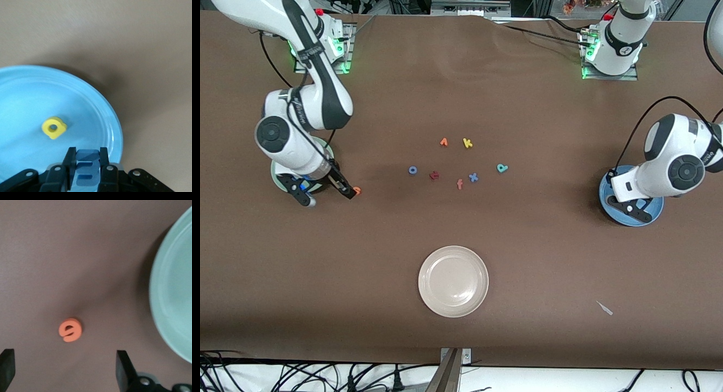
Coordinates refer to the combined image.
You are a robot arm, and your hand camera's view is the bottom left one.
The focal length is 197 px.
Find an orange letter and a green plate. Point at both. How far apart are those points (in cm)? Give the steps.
Orange letter: at (70, 329), depth: about 22.3 cm
Green plate: at (190, 295), depth: about 21.6 cm
Gap in the image plane: about 13.9 cm
Depth gap = 22.3 - 21.6 = 0.7 cm
Total distance = sqrt(gap in the image plane^2 + depth gap^2) = sqrt(13.9^2 + 0.7^2) = 13.9 cm
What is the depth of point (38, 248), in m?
0.211
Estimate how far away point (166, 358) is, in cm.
23.8
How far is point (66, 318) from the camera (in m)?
0.228
